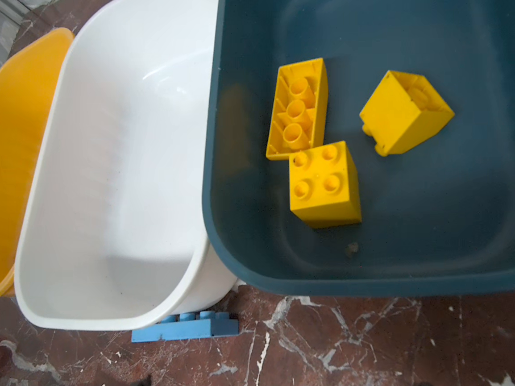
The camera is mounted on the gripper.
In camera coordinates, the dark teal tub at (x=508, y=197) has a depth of 15.2 centimeters.
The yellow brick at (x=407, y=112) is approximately 4.4 centimeters in width.
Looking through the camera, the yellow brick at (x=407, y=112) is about 15.8 centimeters away.
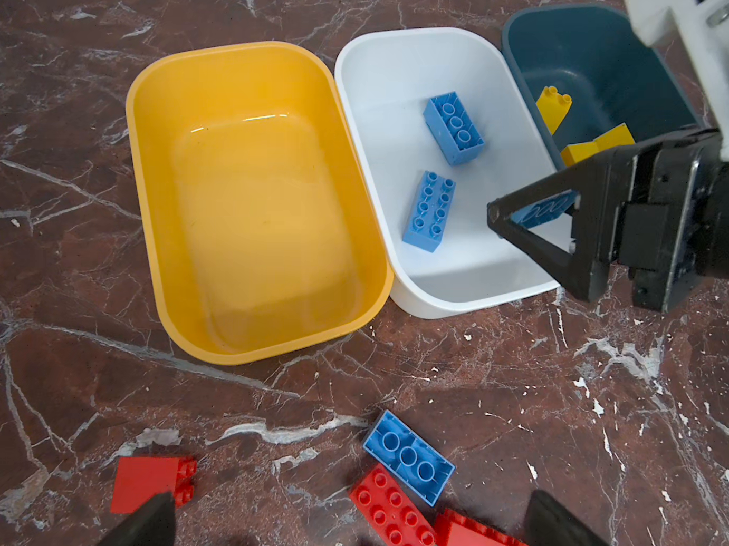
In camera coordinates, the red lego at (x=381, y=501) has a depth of 25.7 centimeters.
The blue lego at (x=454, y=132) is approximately 4.0 centimeters in width.
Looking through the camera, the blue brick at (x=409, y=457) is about 26.9 centimeters away.
